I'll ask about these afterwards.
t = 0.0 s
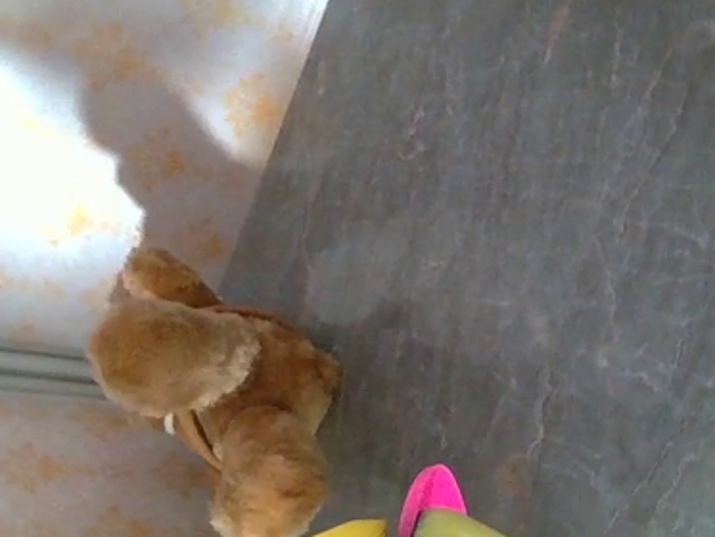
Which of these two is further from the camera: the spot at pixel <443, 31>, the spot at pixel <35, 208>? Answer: the spot at pixel <35, 208>
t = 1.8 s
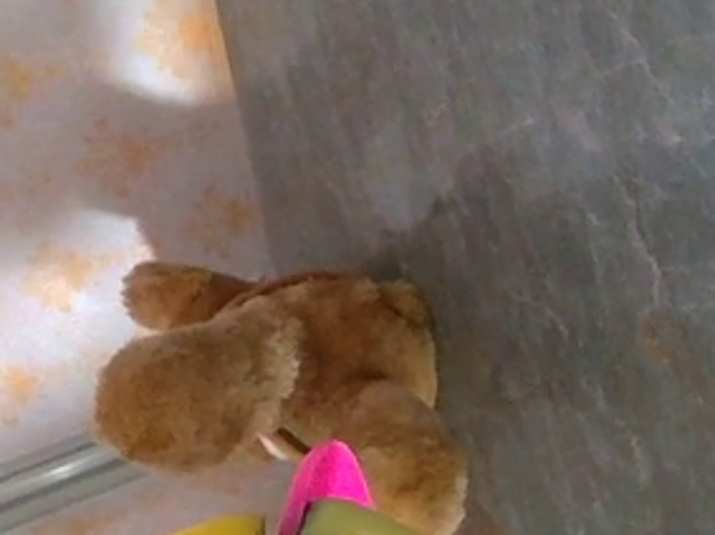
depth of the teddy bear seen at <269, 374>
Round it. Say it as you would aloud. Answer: forty-five centimetres
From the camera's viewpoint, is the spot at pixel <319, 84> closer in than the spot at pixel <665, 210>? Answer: no
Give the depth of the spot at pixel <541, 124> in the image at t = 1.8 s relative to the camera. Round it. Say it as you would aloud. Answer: thirty-six centimetres
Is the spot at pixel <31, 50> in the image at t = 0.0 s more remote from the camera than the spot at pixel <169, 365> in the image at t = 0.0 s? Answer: yes
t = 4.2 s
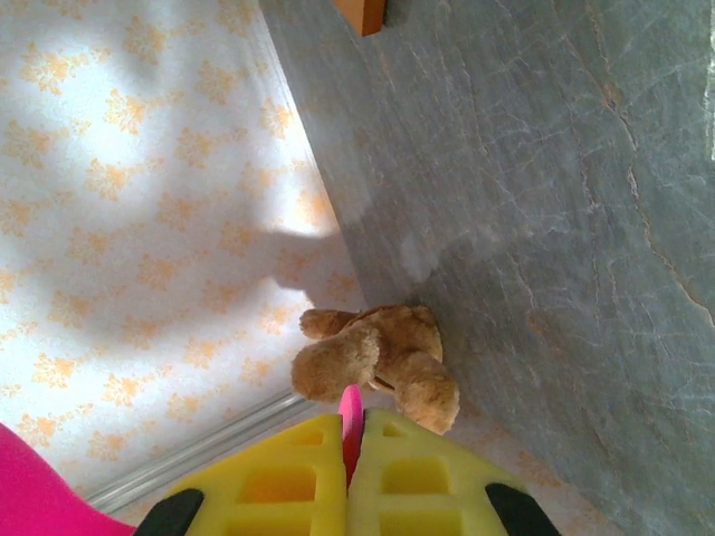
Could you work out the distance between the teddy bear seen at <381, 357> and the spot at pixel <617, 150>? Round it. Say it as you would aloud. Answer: thirty-three centimetres
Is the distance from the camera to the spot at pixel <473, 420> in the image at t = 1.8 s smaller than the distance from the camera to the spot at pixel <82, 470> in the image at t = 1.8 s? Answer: yes
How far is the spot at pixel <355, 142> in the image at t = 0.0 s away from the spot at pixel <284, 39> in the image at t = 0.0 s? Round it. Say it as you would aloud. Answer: sixteen centimetres
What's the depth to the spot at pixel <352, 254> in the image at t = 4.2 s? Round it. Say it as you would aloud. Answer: seventy-one centimetres
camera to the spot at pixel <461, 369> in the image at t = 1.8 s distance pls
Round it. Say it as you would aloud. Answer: fifty-one centimetres
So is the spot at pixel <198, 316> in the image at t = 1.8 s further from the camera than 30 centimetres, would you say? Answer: yes
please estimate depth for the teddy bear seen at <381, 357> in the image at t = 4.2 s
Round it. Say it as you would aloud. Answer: forty-eight centimetres
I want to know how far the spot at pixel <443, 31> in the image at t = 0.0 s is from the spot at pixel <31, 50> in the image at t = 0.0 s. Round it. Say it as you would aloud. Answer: thirty-three centimetres
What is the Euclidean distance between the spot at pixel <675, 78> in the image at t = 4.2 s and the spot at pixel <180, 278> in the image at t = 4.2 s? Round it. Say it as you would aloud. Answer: sixty-two centimetres
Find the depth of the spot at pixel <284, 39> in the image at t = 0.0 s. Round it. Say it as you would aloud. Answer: sixty-seven centimetres
